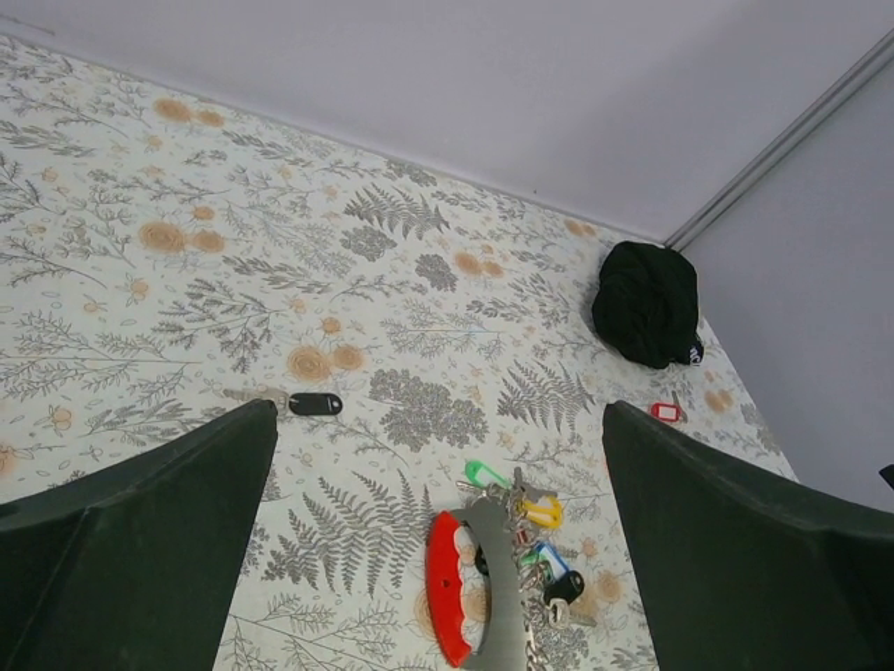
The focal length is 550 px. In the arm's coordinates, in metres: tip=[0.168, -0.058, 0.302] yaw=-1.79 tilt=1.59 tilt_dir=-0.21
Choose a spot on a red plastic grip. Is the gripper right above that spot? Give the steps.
Red plastic grip: at (442, 559)
Spot straight below the gripper: (236, 636)
Offset right in the picture ≈ 0.145 m
Offset up in the picture ≈ 0.071 m
Picture right, in the arm's axes = (cos(yaw), sin(yaw)) = (cos(-1.79), sin(-1.79)) = (-0.217, -0.976)
Picture up, in the arm's axes = (-sin(yaw), cos(yaw)) = (0.976, -0.217)
Move = offset right × picture right + offset up × picture up = 0.145 × (-0.217, -0.976) + 0.071 × (0.976, -0.217) = (0.038, -0.157) m
New position = tip + move = (0.168, -0.058) + (0.038, -0.157) = (0.206, -0.215) m
Distance to move = √(0.038² + (-0.157)²) = 0.162 m
Lined up (within 0.02 m)? 0.162 ≥ 0.02, so no
